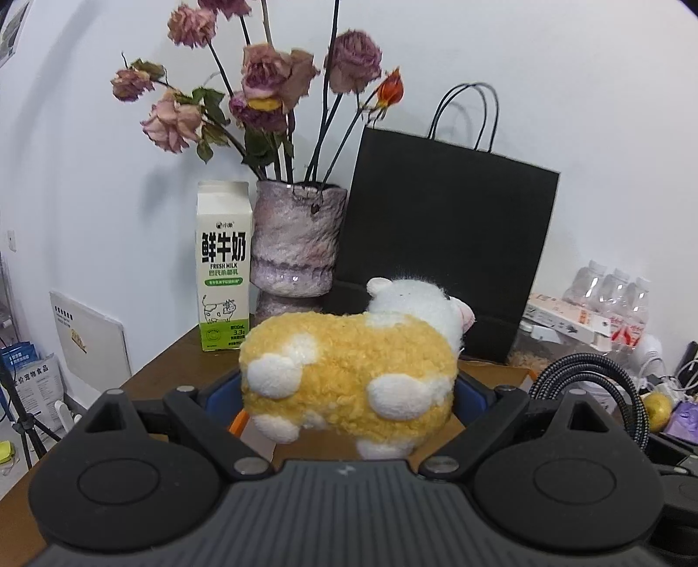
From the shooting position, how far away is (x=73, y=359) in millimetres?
805

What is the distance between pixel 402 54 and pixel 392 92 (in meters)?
0.25

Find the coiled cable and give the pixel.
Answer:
(589, 392)

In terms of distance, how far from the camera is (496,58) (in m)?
0.36

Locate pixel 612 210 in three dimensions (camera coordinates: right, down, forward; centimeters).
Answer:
(44.0, -13.5, 39.5)

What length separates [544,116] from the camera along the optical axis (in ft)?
1.24

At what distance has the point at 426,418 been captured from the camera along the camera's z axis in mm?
109

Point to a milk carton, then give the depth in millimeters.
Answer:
(224,270), 397 millimeters

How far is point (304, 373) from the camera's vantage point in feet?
0.38

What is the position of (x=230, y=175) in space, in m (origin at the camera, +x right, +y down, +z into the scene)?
(-0.202, -0.199, 0.512)

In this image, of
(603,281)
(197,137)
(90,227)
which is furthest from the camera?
(90,227)

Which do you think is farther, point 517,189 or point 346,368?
point 517,189

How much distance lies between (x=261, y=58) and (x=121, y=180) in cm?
52.3

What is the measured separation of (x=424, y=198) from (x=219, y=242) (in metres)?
0.26

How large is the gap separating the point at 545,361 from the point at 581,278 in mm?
159

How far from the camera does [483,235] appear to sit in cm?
35.9

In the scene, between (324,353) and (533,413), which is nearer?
(533,413)

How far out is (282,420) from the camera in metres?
0.12

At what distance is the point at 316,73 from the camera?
0.911ft
